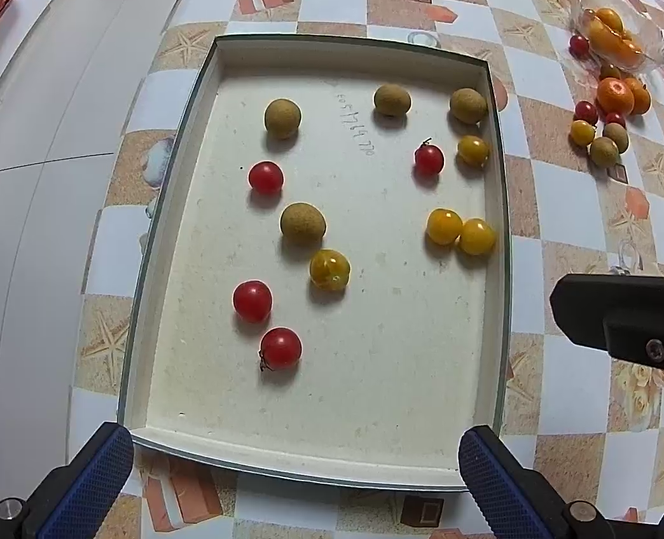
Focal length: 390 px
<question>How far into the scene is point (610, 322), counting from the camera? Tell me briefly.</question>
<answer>Around 7.0 cm.</answer>
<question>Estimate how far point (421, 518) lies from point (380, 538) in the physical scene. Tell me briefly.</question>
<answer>Somewhere around 2.8 cm.</answer>
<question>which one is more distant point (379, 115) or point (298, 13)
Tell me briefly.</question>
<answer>Point (298, 13) is deeper.</answer>
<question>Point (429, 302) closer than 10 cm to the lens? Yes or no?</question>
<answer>No.</answer>
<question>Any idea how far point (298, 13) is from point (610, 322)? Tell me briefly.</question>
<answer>I get 36.1 cm.</answer>
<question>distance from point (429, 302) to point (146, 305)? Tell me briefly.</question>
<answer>Estimated: 17.0 cm.</answer>
